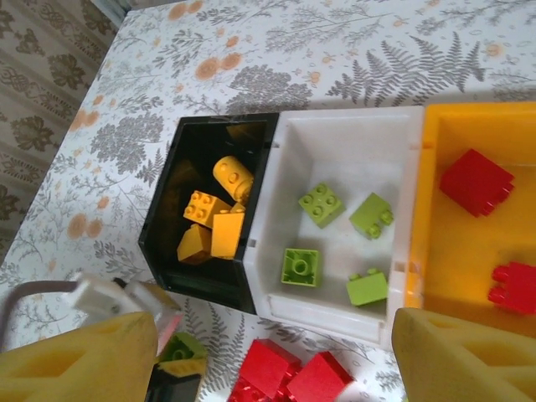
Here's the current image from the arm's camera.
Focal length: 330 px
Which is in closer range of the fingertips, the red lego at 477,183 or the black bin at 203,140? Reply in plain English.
The nearer one: the red lego.

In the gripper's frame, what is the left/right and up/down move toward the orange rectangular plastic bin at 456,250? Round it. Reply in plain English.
Shift 6 inches right and 3 inches down.

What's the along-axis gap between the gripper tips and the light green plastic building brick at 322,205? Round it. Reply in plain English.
Roughly 8 inches ahead of the tips.

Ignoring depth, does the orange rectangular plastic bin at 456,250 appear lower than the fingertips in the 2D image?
No.

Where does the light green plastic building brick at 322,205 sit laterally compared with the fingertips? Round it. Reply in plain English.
Something like 2 inches right.

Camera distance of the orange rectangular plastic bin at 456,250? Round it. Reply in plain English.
It's roughly 11 inches from the lens.

